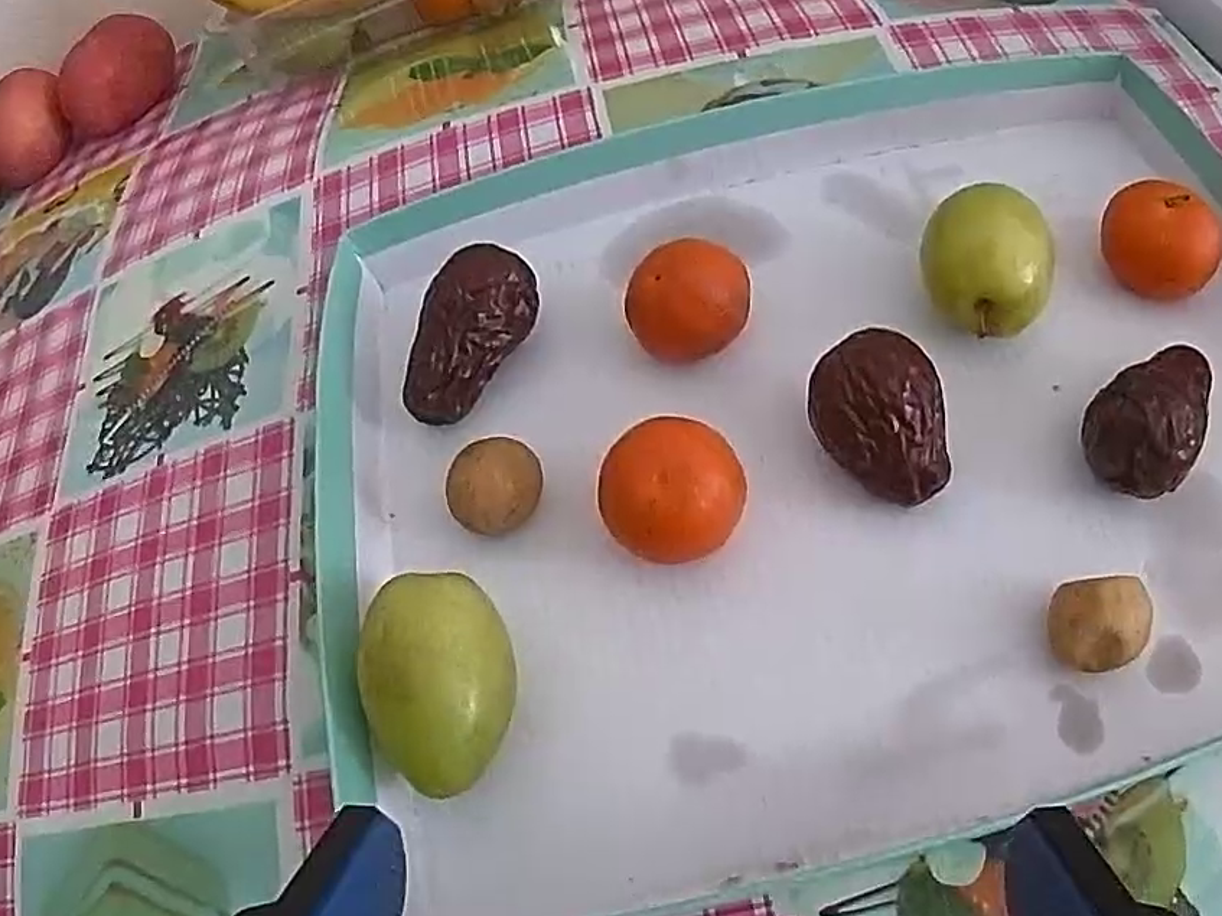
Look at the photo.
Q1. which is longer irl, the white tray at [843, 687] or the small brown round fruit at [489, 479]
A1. The white tray.

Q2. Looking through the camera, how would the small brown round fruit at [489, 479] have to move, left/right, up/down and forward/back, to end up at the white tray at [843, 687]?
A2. 89 mm right, then 52 mm down, then 13 mm back.

